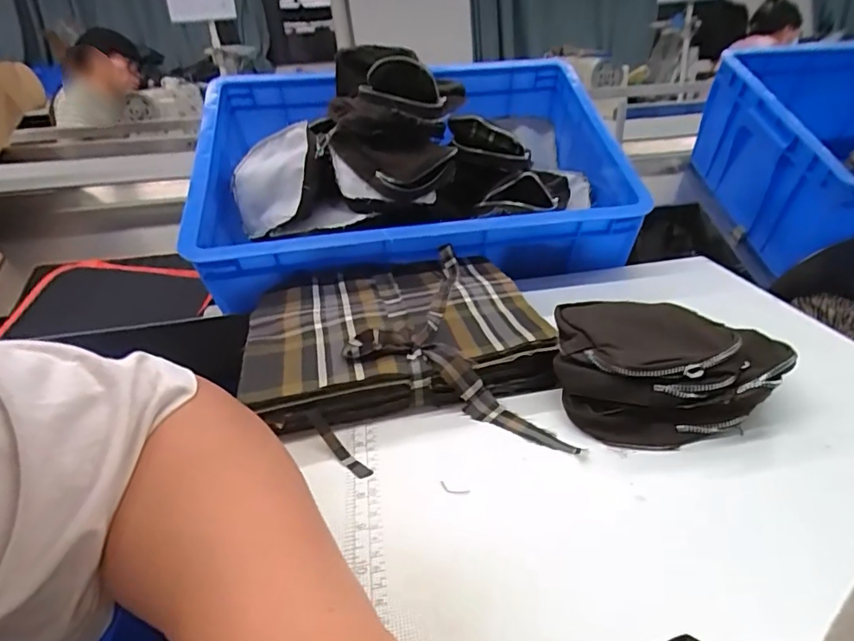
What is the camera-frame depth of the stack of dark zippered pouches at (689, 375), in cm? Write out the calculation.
Opposite edges: (554, 362), (797, 362)
Real span across the line of sight: about 19.7 cm
Apparent span = 797 - 554 = 243 px
Focal length: about 520 px
Depth = focal length * real span / apparent span = 520 * 19.7 / 243 = 42.2 cm
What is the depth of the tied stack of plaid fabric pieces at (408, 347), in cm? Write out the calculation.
Opposite edges: (239, 379), (557, 345)
Real span across the line of sight: about 28.7 cm
Apparent span = sqrt((557 - 239)^2 + (379 - 345)^2) = 320 px
Depth = focal length * real span / apparent span = 520 * 28.7 / 320 = 46.6 cm
